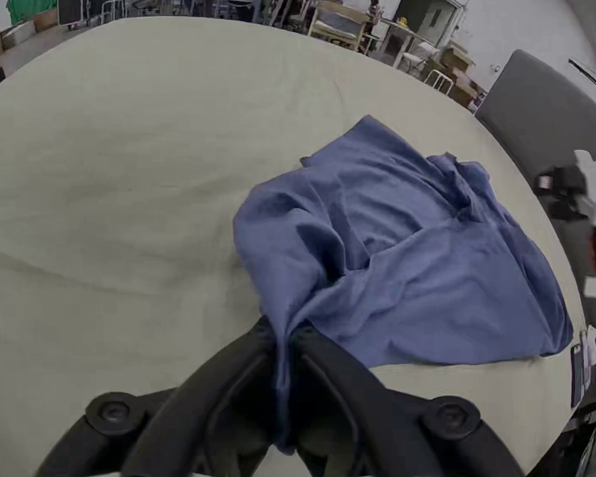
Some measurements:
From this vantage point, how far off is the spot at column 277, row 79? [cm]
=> around 41.8cm
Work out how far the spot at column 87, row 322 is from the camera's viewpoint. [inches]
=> around 5.2in
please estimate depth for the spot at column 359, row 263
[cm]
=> around 19.7cm
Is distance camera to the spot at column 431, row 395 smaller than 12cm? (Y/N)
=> N
